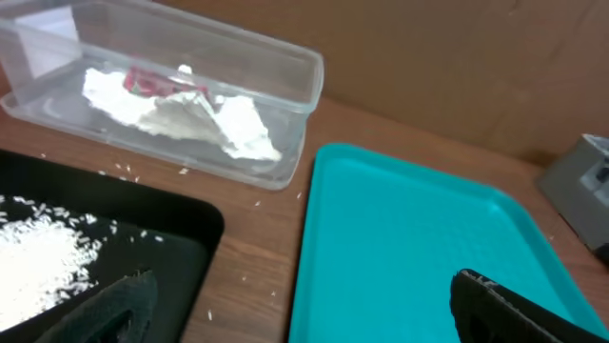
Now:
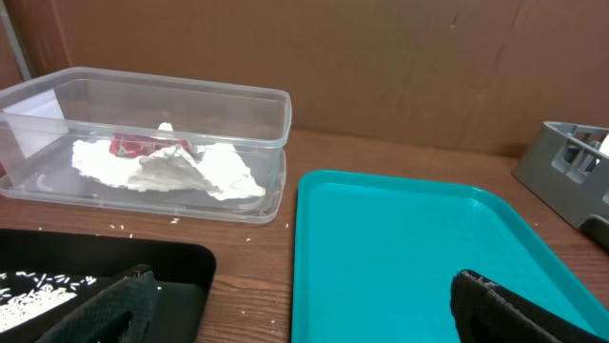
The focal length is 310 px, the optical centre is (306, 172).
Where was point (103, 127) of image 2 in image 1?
[119, 57]
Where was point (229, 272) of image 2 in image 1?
[235, 235]
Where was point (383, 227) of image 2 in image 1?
[397, 214]
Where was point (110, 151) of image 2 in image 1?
[124, 85]
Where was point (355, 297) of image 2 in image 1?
[360, 283]
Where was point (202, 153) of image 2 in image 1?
[220, 105]
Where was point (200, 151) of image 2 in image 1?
[219, 101]
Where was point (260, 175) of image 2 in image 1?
[277, 139]
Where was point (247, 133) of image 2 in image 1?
[272, 92]
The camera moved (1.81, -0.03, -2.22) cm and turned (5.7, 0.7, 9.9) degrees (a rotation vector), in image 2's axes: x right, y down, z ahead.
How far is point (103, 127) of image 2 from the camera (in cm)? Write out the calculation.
Match in image 1: (119, 57)
Lens distortion: small
With the camera's turn undone = (119, 57) rotated by (-5.7, -0.7, -9.9) degrees = (105, 123)
Disparity in y = 123 - 127 = -4 px, too small to triangulate
Depth: about 30.3 cm
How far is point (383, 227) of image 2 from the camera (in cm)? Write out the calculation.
Match in image 1: (397, 214)
Lens distortion: small
With the camera's turn undone = (397, 214) rotated by (-5.7, -0.7, -9.9) degrees = (403, 229)
Disparity in x = 403 - 383 = 20 px
Pixels from centre = 403 - 306 = 97 px
Depth = (focal length * move right - pixels from centre * move ahead) / disparity = (310 * 1.81 - 97 * (-2.22)) / 20 = (561.1 - (-215.34)) / 20 = 776.44 / 20 = 38.8 cm
